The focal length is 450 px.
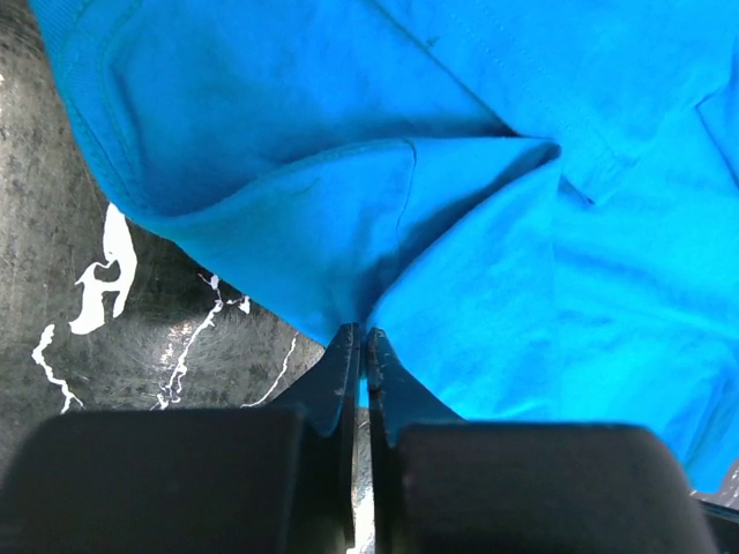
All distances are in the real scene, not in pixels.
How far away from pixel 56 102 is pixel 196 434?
0.366 feet

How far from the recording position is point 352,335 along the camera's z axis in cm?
13.5

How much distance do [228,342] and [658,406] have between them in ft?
1.05

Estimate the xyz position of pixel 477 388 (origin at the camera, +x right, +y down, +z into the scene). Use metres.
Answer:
(0.045, 0.046, 0.192)

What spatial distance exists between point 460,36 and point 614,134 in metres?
0.08

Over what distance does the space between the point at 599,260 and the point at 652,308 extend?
0.07 m

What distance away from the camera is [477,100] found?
14.9cm

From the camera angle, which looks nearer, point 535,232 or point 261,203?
point 261,203

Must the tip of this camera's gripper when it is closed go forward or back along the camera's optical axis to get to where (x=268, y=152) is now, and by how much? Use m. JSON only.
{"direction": "back", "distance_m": 0.018}

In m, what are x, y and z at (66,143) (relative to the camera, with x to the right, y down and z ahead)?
(-0.077, -0.035, 0.112)

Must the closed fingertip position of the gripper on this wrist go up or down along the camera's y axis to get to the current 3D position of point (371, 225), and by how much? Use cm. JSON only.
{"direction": "up", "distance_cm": 3.7}

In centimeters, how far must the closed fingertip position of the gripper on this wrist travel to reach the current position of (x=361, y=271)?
2.2

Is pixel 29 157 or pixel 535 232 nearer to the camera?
pixel 29 157

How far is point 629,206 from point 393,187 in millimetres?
136

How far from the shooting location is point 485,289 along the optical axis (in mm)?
175

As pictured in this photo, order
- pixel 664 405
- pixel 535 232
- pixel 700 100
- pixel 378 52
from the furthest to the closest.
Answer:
1. pixel 664 405
2. pixel 700 100
3. pixel 535 232
4. pixel 378 52

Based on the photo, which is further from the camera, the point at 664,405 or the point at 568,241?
the point at 664,405

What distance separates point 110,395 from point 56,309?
0.03m

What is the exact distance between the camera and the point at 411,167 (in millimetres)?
140

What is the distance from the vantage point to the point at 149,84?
0.11 meters

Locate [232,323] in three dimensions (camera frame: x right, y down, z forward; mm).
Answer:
(-47, 14, 153)

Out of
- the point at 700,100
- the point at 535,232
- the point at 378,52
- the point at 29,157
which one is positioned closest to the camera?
the point at 29,157

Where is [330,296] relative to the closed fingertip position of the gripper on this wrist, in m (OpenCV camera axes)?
(-0.012, -0.014, 0.001)

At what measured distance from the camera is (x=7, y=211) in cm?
11.2

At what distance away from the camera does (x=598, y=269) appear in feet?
0.73

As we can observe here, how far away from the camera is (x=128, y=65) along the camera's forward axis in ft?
0.36

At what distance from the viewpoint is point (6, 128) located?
10.6cm
